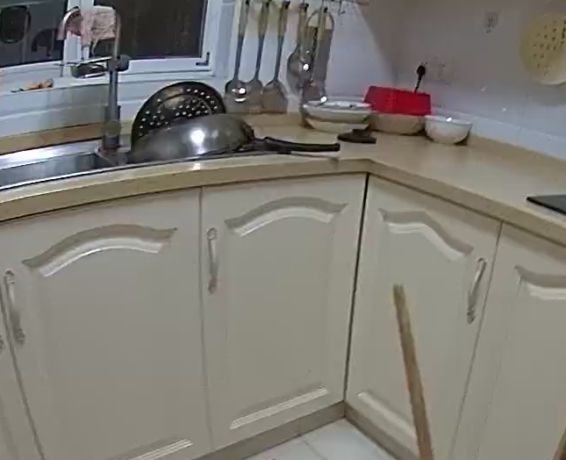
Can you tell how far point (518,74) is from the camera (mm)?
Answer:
1523 mm.
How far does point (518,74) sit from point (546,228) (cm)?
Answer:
83.4 cm.
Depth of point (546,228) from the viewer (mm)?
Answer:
891 mm.
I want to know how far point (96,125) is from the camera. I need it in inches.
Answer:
57.5 in.
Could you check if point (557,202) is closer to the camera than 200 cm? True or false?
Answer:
True.
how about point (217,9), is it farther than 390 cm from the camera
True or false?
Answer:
False.
